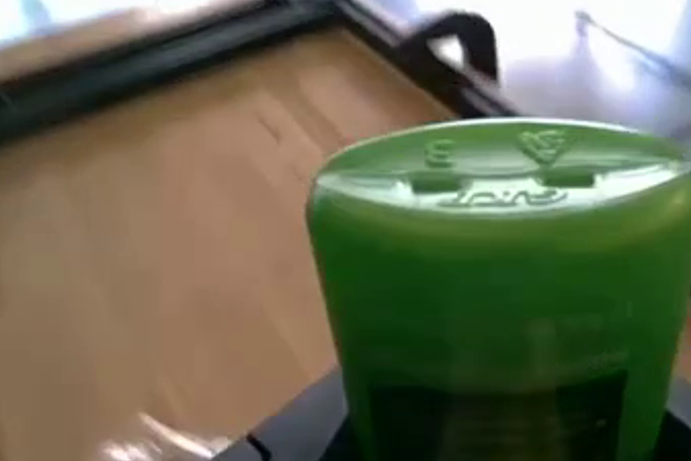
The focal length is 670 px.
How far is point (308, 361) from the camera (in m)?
0.330
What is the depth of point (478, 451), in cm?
7.1
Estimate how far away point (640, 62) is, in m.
2.115
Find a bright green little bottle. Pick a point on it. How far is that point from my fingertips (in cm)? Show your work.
Where the fingertips would meet: at (502, 372), depth ≈ 10.9 cm
Bright green little bottle: at (505, 363), depth ≈ 6.6 cm
Forward = object depth - fingertip depth = 6.6 - 10.9 = -4.3 cm
Right of the fingertips ≈ -0.4 cm
Down from the fingertips ≈ -0.8 cm
Distance = √(forward² + right² + down²) = √((-4.3)² + (-0.4)² + (-0.8)²) = 4.4 cm
